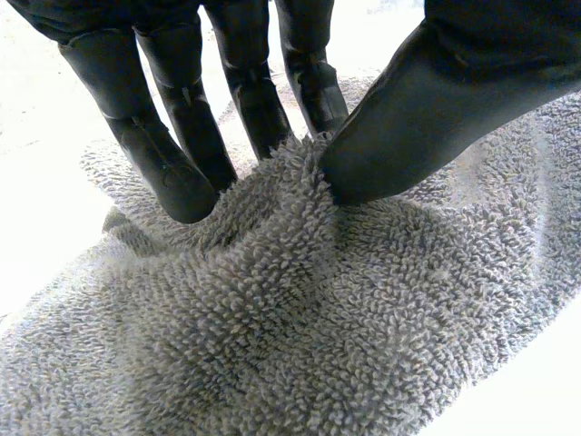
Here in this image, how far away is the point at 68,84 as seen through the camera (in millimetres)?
596

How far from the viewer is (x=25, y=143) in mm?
587

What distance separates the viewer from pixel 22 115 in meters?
0.573

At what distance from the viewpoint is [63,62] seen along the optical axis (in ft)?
1.909

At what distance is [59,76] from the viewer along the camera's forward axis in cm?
58.5
